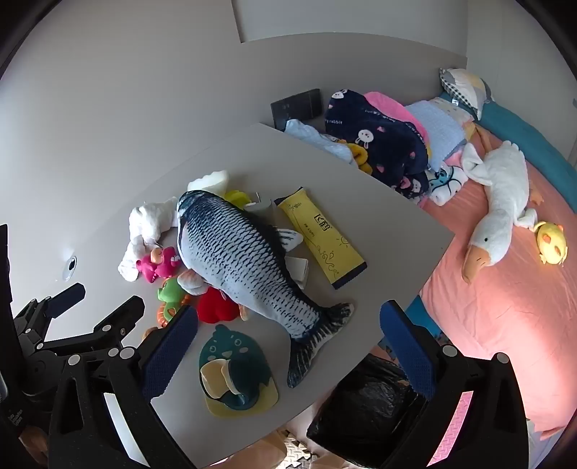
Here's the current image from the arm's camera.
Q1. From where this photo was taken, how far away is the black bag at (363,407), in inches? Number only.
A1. 25.9

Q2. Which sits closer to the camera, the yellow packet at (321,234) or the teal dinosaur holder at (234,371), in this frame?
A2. teal dinosaur holder

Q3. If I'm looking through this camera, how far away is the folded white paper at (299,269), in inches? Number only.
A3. 9.1

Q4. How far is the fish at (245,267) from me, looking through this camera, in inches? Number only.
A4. 7.8

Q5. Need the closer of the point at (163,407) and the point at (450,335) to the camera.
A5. point at (163,407)

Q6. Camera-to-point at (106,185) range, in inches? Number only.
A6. 13.3

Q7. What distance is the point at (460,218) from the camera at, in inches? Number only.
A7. 22.8

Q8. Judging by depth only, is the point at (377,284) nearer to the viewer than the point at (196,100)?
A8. yep

